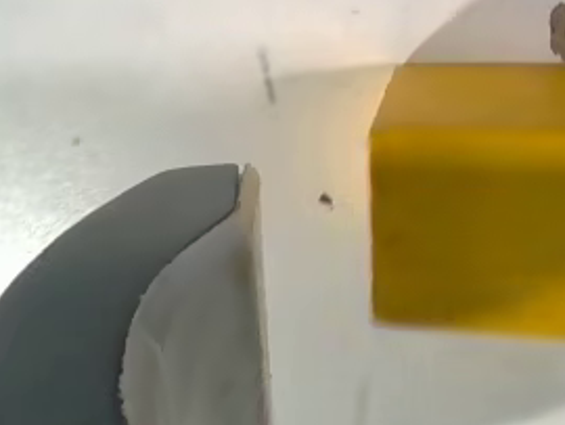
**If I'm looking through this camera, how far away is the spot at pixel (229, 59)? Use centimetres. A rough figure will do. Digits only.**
18

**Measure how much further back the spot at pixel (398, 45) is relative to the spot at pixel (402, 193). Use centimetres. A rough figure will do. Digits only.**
3

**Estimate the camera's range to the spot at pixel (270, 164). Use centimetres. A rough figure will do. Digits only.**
19

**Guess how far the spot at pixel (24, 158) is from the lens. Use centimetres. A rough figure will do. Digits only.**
21

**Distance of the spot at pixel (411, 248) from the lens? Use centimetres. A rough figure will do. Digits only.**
15

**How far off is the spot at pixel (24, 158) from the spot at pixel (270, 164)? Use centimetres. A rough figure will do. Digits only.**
7

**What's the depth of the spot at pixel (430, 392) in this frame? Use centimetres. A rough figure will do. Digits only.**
21

